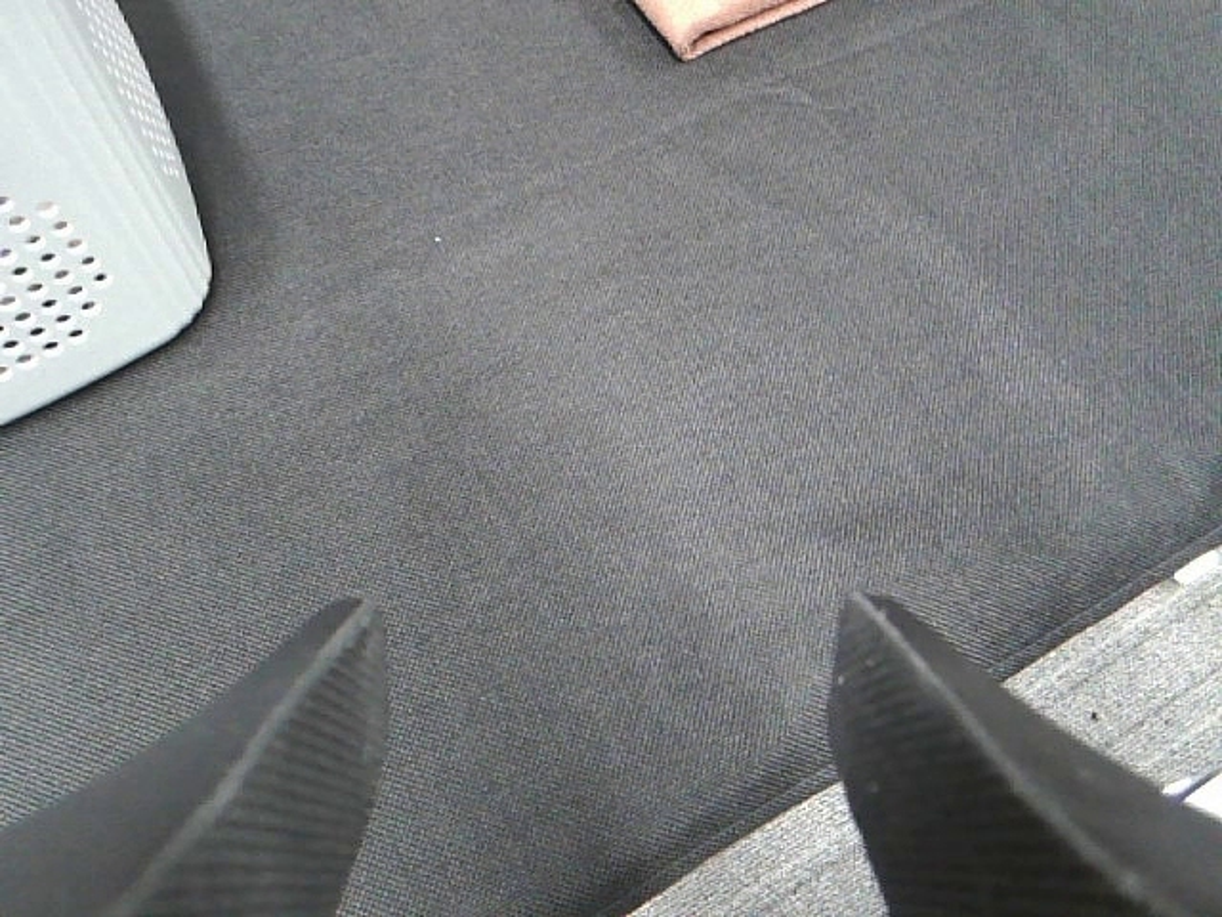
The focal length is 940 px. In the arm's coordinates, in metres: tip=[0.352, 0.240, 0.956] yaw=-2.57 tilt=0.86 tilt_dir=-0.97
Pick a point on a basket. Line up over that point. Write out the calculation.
Basket: pixel (86, 213)
Where the gripper would land: (610, 829)
Offset right in the image ≈ -0.188 m
Offset up in the image ≈ 0.194 m
Image right, in the arm's axes = (cos(yaw), sin(yaw)) = (cos(-2.57), sin(-2.57)) = (-0.841, -0.541)
Image up, in the arm's axes = (-sin(yaw), cos(yaw)) = (0.541, -0.841)
Move = offset right × image right + offset up × image up = -0.188 × (-0.841, -0.541) + 0.194 × (0.541, -0.841) = (0.263, -0.061) m
Goal = tip + move = (0.352, 0.240) + (0.263, -0.061) = (0.615, 0.179) m
Length of the move = √(0.263² + (-0.061)²) = 0.270 m
Already lined up (within 0.02 m)? 0.270 ≥ 0.02, so no
